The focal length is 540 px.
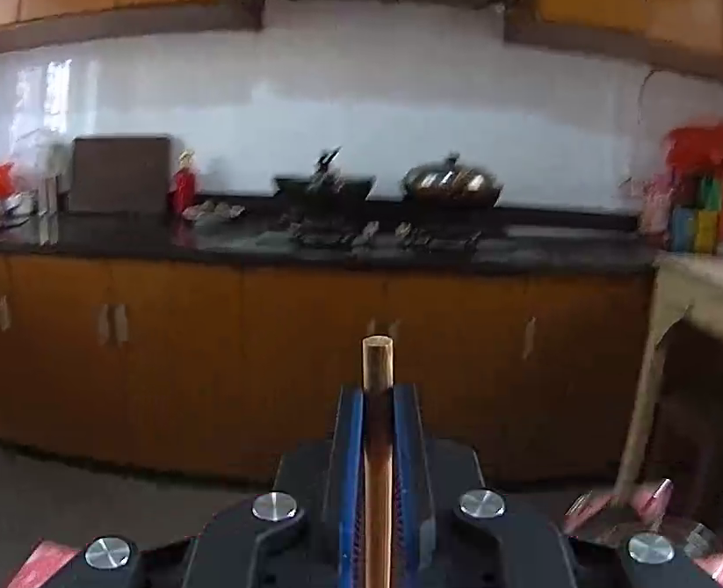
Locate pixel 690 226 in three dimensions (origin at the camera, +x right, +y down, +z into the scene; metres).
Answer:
(1.185, -0.231, 1.692)

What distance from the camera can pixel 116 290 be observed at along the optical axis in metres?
1.36

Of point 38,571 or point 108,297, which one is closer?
point 38,571

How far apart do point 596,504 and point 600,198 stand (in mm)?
1774

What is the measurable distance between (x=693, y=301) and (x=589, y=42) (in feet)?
3.16

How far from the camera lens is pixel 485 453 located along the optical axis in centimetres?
149.4

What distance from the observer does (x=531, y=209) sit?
73.16 inches

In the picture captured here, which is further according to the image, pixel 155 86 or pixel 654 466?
pixel 155 86

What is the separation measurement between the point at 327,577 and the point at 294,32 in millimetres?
1917

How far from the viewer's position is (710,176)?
1.66 metres

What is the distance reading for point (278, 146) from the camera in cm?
181.0

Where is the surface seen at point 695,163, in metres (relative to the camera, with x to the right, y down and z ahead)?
(1.218, -0.462, 1.669)

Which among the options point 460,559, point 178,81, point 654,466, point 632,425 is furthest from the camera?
point 178,81

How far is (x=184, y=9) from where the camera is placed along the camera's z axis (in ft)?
4.68

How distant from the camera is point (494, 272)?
135.9 cm

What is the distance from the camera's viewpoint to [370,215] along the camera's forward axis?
1634 mm

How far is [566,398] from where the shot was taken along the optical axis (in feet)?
4.77

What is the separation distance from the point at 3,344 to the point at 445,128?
63.94 inches

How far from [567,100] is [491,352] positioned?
101.1 centimetres

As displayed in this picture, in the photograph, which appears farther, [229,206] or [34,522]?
[229,206]

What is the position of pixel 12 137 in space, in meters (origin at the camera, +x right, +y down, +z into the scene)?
(-1.410, -0.604, 1.787)

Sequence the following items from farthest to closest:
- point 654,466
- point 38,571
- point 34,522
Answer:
1. point 654,466
2. point 34,522
3. point 38,571

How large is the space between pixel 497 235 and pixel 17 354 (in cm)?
156.4
